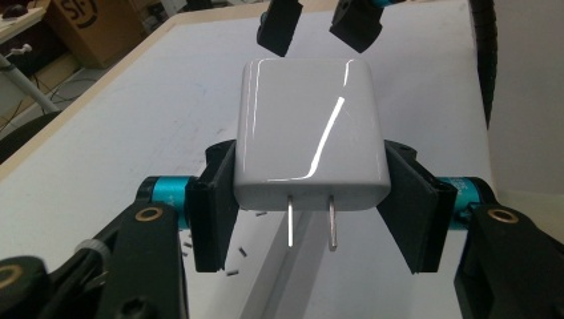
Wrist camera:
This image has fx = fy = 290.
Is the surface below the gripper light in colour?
Yes, it is.
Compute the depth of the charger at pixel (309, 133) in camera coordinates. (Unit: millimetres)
Around 93 mm.
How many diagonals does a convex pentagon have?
A convex pentagon has five diagonals.
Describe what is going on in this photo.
A black gripper with teal parts is holding a glossy white charger with two metal prongs over a white tabletop. A few small dark bits are scattered on the table, and a cardboard box is in the background at the upper left.
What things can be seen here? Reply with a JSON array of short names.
["white charger", "black gripper fingers", "white tabletop", "small dark bits", "cardboard box"]
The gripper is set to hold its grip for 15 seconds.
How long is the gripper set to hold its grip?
15 seconds
